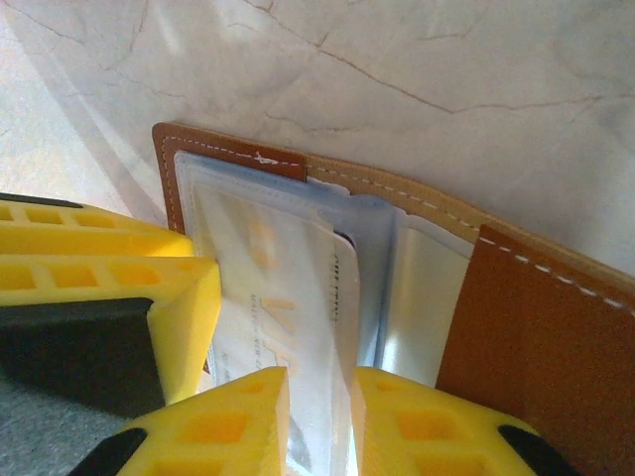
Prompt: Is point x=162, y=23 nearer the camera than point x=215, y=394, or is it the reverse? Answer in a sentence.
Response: In this photo, of point x=162, y=23 and point x=215, y=394, the one closer to the camera is point x=215, y=394.

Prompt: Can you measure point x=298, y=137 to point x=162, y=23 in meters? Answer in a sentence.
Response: Measured point to point, point x=298, y=137 and point x=162, y=23 are 0.051 m apart.

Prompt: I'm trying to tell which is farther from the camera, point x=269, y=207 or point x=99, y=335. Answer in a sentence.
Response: Of the two, point x=269, y=207 and point x=99, y=335, the farther is point x=269, y=207.

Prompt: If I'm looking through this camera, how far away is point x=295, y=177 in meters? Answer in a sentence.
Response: Seen from the camera, point x=295, y=177 lies at a depth of 0.093 m.

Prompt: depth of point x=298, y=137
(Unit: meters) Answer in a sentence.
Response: The camera depth at point x=298, y=137 is 0.091 m.

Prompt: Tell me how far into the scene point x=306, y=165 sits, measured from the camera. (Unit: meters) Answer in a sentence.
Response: The estimated depth of point x=306, y=165 from the camera is 0.091 m.

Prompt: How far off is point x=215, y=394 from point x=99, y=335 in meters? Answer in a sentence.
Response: Point x=215, y=394 lies at a distance from point x=99, y=335 of about 0.024 m.

